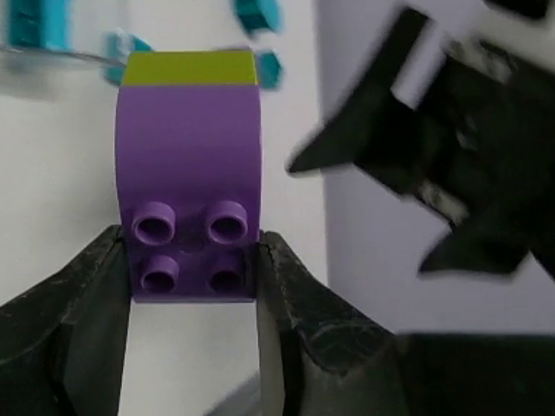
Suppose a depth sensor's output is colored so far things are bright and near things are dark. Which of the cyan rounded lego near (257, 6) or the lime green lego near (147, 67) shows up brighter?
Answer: The cyan rounded lego
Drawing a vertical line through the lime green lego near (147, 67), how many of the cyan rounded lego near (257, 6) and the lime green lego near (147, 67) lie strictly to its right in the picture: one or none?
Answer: One
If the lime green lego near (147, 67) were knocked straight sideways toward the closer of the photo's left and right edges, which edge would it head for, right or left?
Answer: Left
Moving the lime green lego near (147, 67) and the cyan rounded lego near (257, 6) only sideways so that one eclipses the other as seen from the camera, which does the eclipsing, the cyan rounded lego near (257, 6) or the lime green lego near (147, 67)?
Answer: The lime green lego
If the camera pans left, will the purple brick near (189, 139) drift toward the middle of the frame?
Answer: Yes
